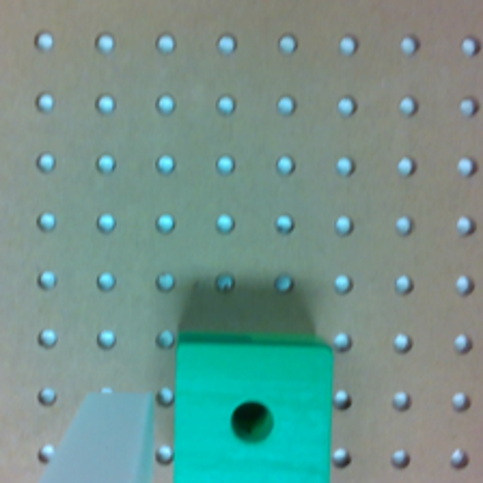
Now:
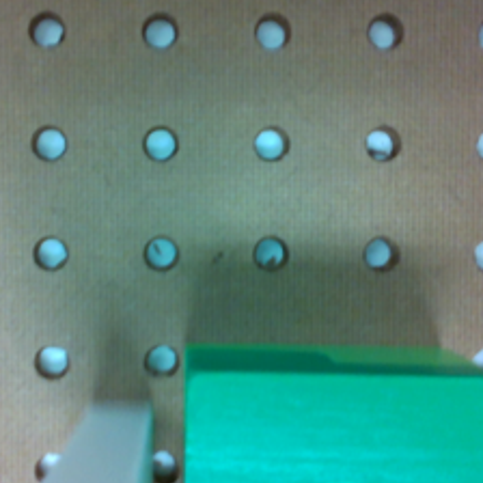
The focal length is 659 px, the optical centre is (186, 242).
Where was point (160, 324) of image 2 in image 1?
[165, 320]
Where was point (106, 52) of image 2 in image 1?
[137, 174]
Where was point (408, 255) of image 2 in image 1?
[299, 284]
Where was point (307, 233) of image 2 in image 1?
[244, 272]
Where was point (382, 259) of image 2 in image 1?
[285, 286]
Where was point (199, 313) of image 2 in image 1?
[186, 314]
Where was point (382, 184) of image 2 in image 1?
[285, 245]
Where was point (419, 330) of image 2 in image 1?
[304, 324]
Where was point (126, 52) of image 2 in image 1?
[147, 175]
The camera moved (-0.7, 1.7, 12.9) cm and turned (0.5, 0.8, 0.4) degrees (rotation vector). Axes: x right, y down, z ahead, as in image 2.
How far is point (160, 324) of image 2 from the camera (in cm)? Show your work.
In image 1: (165, 320)
Lens distortion: small
With the camera's turn undone = (165, 320) rotated by (-0.5, -0.8, -0.4) degrees = (156, 326)
Parallax in x = 156 - 160 = -4 px, too small to triangulate
Estimated depth ~ 15.3 cm
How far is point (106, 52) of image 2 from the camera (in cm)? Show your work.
In image 1: (137, 174)
Lens distortion: small
With the camera's turn undone = (137, 174) rotated by (-0.5, -0.8, -0.4) degrees = (127, 180)
Parallax in y = 180 - 52 = 128 px
Pixels from centre = 180 - 242 = -62 px
Depth = (focal length * move down - pixels from centre * move ahead) / parallax = (659 * 1.7 - (-62) * 12.9) / 128 = (1120.3 - (-799.8)) / 128 = 1920.1 / 128 = 15.0 cm
